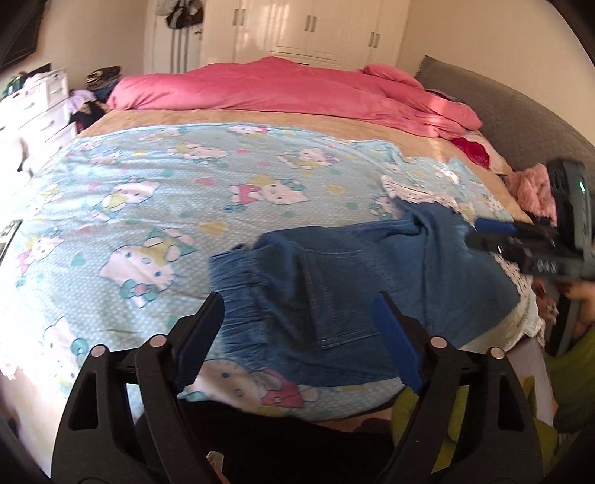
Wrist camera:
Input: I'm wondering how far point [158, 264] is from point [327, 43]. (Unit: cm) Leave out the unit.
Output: 289.2
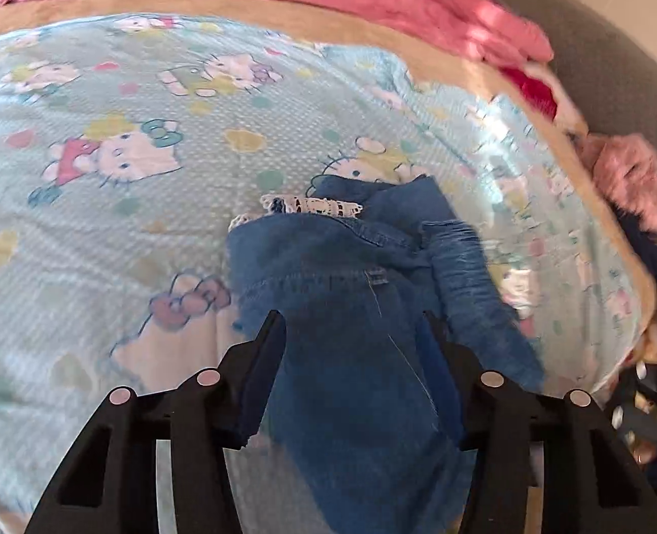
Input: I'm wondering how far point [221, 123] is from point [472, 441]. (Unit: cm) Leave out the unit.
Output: 27.1
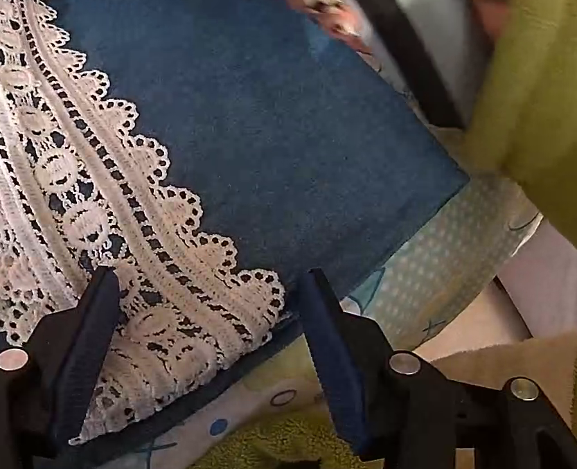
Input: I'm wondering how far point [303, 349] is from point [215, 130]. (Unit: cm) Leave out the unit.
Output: 8.3
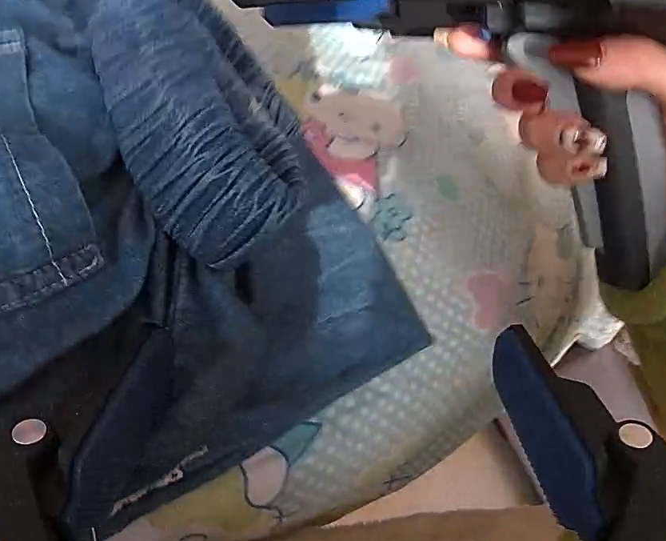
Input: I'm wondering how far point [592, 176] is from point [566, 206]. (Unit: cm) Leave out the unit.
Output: 18.2
